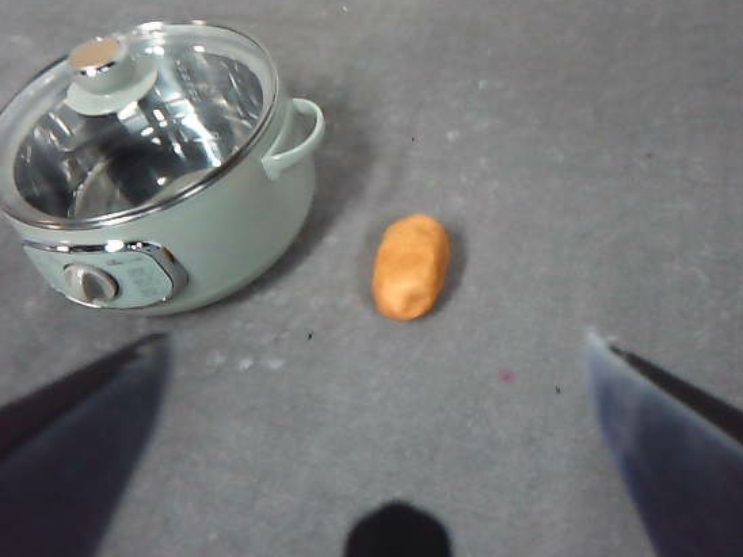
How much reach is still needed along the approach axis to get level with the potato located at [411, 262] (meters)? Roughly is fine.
~0.30 m.

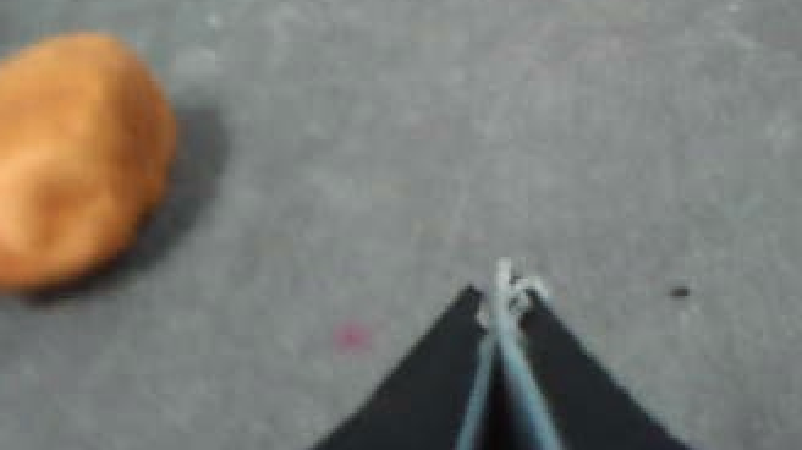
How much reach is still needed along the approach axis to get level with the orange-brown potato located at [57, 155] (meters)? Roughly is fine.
~0.16 m.

